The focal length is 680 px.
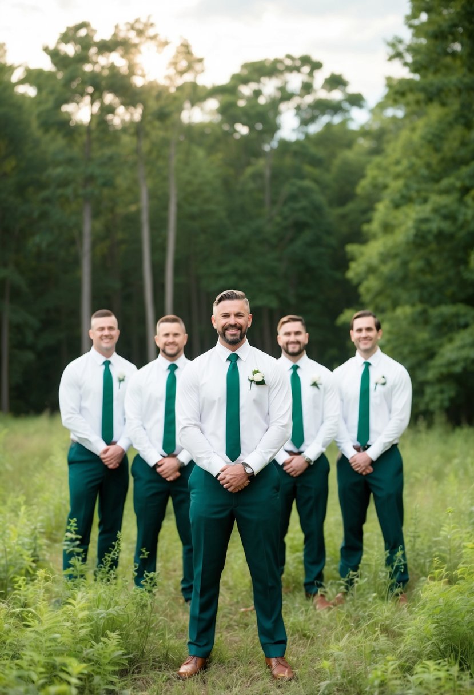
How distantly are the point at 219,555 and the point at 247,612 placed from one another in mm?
1773

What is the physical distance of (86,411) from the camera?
629 cm

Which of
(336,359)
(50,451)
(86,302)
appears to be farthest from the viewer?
(336,359)

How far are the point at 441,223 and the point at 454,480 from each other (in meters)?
9.54

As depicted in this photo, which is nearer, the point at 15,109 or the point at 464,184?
the point at 464,184

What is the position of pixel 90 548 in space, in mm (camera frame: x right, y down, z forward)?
(-1711, 2350, 7984)

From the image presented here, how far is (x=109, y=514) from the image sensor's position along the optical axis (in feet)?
20.6

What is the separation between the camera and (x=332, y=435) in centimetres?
623

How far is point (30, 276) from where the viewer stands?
3500 centimetres

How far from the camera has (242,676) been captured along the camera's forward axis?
4.60 metres

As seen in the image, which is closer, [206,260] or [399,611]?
[399,611]

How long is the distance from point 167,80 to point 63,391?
26.5m

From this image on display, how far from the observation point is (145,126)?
100 ft

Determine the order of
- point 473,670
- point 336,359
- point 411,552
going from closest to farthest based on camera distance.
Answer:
1. point 473,670
2. point 411,552
3. point 336,359

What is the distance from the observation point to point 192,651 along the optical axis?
4.66 m

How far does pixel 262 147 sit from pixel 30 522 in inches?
1345

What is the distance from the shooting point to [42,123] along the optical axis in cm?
2770

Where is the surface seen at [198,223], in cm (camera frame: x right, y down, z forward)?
(-217, -693, 3806)

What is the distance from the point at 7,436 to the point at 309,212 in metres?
24.4

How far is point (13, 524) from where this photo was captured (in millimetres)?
7199

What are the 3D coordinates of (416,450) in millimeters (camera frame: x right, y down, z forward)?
(3364, 1923, 12797)

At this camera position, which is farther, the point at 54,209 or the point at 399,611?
the point at 54,209

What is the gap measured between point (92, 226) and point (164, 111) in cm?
883
